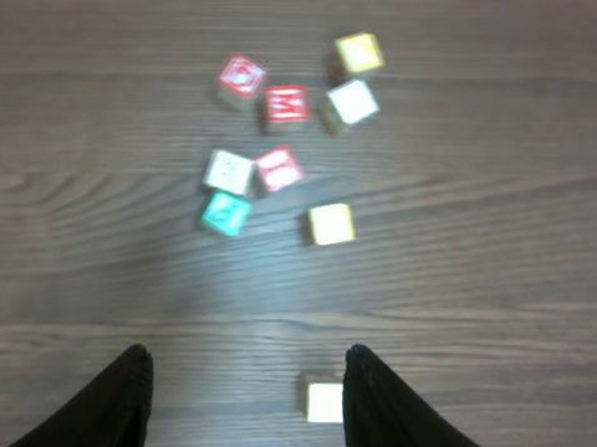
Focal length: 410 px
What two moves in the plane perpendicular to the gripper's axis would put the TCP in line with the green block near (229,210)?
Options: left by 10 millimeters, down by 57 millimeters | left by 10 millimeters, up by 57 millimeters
left by 10 millimeters, down by 57 millimeters
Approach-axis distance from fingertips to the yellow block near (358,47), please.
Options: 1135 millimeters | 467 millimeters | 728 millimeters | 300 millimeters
300 millimeters
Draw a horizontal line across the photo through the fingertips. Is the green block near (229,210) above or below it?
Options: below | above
above
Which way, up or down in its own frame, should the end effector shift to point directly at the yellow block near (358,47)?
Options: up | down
up
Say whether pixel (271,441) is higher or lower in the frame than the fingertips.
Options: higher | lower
lower
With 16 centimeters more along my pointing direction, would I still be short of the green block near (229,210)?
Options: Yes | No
Yes
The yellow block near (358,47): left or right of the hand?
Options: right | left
right
